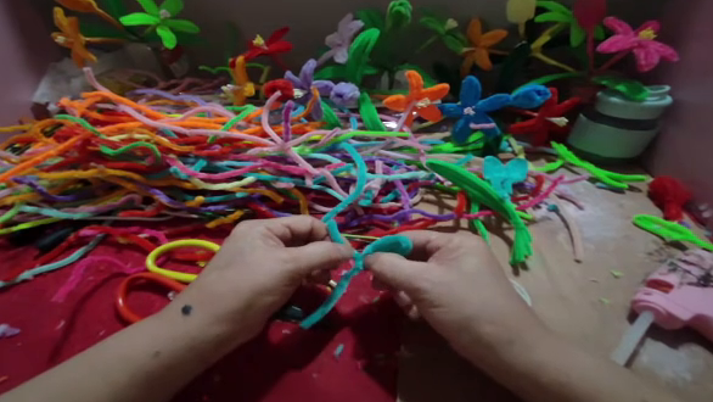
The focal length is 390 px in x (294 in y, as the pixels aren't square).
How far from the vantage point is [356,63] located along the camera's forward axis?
1.382 ft

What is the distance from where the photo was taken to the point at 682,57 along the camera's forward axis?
1.258 feet

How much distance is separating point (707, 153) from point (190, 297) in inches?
18.15

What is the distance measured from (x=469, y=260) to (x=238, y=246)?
13.2cm

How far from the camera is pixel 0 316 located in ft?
0.92

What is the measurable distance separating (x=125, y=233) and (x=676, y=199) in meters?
0.50

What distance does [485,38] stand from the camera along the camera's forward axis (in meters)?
0.45

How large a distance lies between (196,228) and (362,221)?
0.493 ft

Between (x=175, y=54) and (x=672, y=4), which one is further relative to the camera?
(x=175, y=54)

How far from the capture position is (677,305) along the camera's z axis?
27.3cm

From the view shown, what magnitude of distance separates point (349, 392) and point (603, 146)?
1.317 feet

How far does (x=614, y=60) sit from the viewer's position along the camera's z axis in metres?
0.41

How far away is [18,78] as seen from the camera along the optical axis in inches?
17.60

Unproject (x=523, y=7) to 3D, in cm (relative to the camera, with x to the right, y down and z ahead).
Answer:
(17.9, -27.7, 39.3)

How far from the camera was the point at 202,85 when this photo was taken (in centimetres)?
51.0

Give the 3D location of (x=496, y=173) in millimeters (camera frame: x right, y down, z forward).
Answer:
(134, -36, 376)

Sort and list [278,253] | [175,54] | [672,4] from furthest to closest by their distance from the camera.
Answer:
[175,54], [672,4], [278,253]

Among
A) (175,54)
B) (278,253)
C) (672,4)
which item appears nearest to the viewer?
(278,253)

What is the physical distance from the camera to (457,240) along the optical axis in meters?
0.24

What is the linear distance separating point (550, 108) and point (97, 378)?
18.85 inches

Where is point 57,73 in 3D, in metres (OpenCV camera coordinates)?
(-0.399, -0.225, 0.476)

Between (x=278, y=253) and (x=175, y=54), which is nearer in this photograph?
(x=278, y=253)
